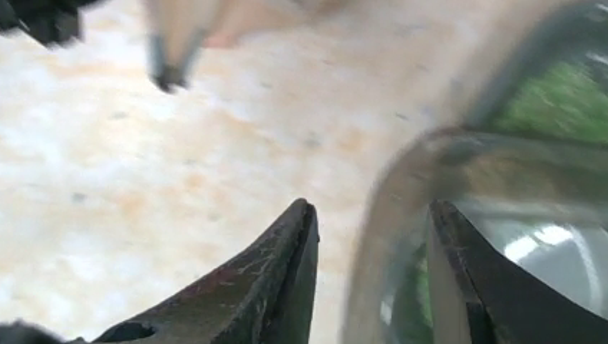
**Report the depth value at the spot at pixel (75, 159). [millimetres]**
~466 millimetres.

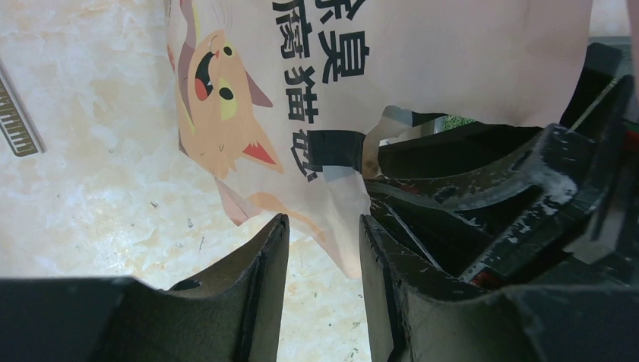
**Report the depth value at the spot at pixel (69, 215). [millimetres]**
~311 millimetres.

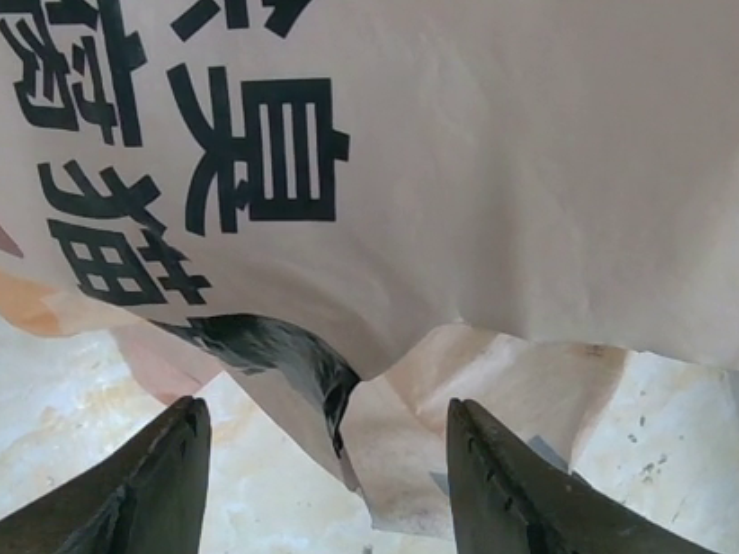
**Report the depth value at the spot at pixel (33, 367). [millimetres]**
~275 millimetres.

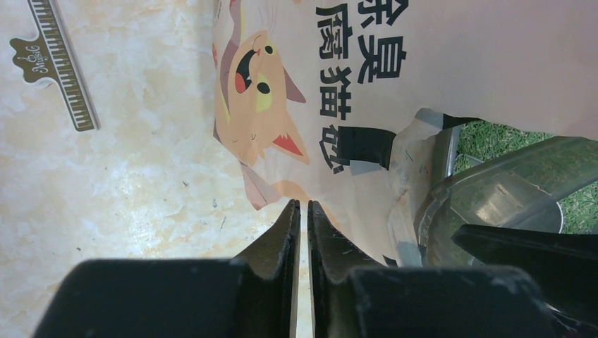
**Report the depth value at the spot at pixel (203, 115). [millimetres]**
~324 millimetres.

